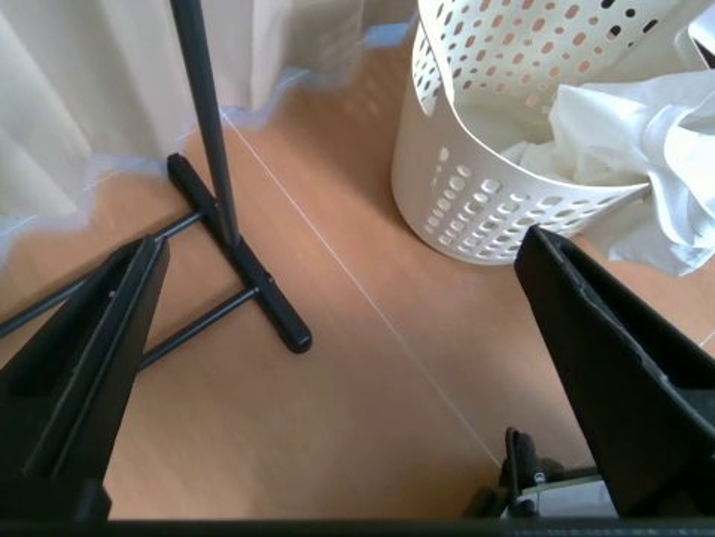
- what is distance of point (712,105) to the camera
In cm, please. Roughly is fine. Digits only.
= 63
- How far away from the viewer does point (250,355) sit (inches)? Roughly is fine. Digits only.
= 31
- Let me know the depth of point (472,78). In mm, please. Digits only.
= 914
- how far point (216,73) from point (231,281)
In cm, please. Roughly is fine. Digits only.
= 35
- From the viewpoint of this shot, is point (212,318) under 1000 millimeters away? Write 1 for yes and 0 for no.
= 1
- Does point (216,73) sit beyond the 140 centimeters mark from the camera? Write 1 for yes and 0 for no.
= 0
